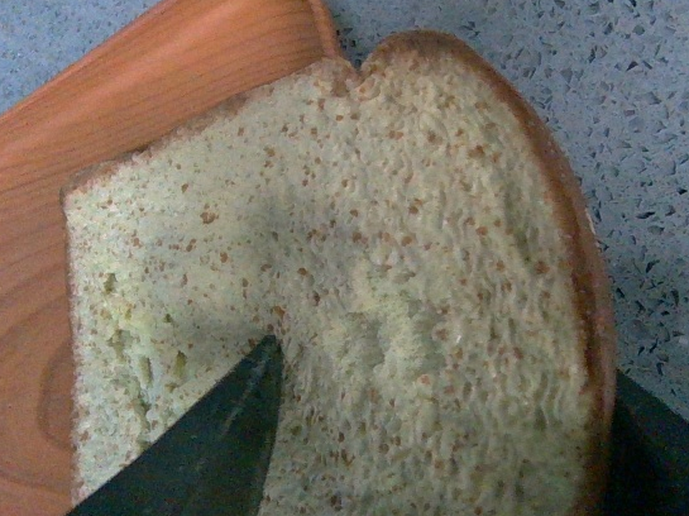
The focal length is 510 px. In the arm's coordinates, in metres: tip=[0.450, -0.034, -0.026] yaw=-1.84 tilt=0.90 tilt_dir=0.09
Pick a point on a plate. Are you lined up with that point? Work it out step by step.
Plate: pixel (248, 23)
Spot straight below the gripper: (421, 351)
Offset right in the picture: about -0.054 m
Offset up in the picture: about 0.097 m
Picture right, in the arm's axes = (cos(yaw), sin(yaw)) = (cos(-1.84), sin(-1.84)) = (-0.266, -0.964)
Picture up, in the arm's axes = (-sin(yaw), cos(yaw)) = (0.964, -0.266)
Move = offset right * picture right + offset up * picture up = -0.054 * (-0.266, -0.964) + 0.097 * (0.964, -0.266) = (0.108, 0.026) m
Goal = tip + move = (0.450, -0.034) + (0.108, 0.026) = (0.558, -0.008) m
Length of the move = sqrt(0.108^2 + 0.026^2) = 0.111 m
Lined up (within 0.02 m)? 0.111 >= 0.02, so no
